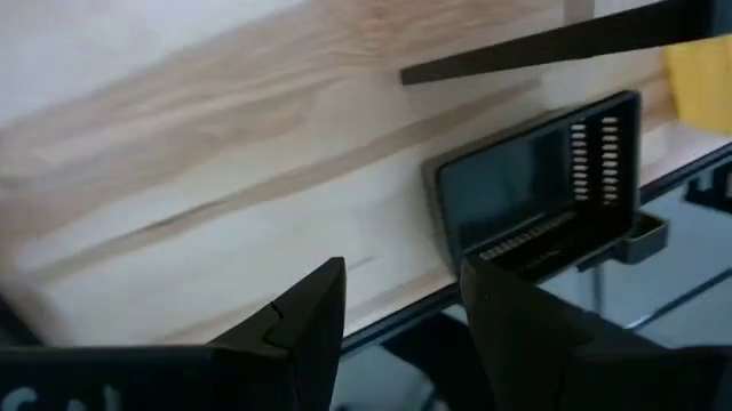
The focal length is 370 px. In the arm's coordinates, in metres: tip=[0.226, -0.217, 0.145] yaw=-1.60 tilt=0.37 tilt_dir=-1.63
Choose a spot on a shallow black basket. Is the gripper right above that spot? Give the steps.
Shallow black basket: at (534, 192)
Spot straight below the gripper: (301, 163)
Gap right in the image ≈ 0.192 m
Gap up in the image ≈ -0.041 m
Image right, in the arm's axes = (cos(yaw), sin(yaw)) = (cos(-1.60), sin(-1.60)) = (-0.029, -1.000)
Image up, in the arm's axes = (-sin(yaw), cos(yaw)) = (1.000, -0.029)
Move = gap right * image right + gap up * image up = 0.192 * (-0.029, -1.000) + (-0.041) * (1.000, -0.029) = (-0.047, -0.191) m
Target = tip + move = (0.226, -0.217) + (-0.047, -0.191) = (0.179, -0.408) m
Length of the move = sqrt((-0.047)^2 + (-0.191)^2) = 0.197 m
Lined up (within 0.02 m)? 0.197 >= 0.02, so no
